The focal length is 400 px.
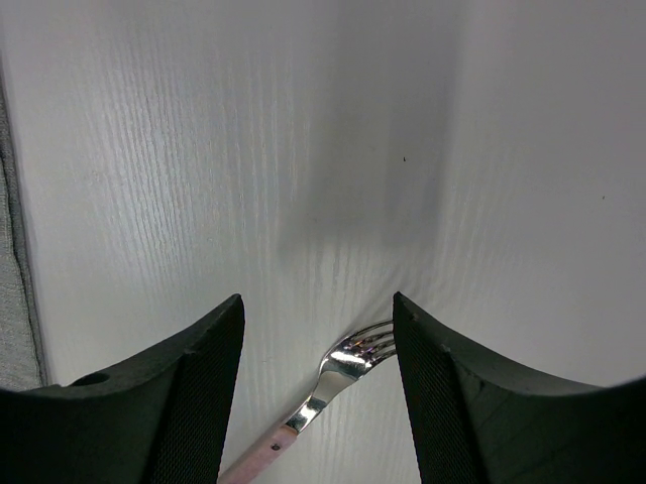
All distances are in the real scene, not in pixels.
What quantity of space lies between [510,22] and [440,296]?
112 mm

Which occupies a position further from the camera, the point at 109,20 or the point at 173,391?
the point at 109,20

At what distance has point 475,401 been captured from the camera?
0.067m

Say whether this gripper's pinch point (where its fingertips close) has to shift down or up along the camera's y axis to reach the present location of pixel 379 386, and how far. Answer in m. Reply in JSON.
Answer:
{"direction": "down", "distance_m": 0.054}

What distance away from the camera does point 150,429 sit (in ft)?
0.220

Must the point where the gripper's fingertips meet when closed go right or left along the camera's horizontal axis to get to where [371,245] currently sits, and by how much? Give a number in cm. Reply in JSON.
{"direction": "right", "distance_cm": 2.4}

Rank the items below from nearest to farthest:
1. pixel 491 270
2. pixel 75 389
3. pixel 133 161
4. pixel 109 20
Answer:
pixel 75 389 → pixel 109 20 → pixel 133 161 → pixel 491 270

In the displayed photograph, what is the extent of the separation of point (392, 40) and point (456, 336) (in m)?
0.103

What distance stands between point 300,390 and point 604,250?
0.159 meters

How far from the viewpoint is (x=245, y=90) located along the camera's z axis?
14.4 cm

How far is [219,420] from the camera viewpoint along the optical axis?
0.361 feet

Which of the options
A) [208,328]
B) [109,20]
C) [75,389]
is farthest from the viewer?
[109,20]

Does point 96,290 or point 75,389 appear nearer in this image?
point 75,389

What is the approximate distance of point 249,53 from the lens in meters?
0.139

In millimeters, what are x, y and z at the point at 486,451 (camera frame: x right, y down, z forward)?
(27, 34, 64)

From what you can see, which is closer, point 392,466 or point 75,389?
point 75,389

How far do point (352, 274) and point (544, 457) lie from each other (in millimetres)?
126

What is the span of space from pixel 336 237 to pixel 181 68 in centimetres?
8.8

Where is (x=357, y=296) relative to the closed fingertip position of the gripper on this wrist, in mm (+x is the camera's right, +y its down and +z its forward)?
(19, 4, 33)

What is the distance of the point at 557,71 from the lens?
0.467ft

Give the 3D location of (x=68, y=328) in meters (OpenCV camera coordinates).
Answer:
(-0.122, 0.041, 0.188)

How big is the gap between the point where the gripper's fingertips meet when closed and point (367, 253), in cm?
3.6

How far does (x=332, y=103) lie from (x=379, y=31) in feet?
0.094

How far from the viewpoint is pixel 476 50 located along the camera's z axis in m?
0.139

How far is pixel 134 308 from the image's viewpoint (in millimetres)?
183

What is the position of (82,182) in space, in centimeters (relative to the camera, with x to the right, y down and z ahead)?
(-9.6, -2.5, 15.8)

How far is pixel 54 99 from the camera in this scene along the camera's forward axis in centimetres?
14.4
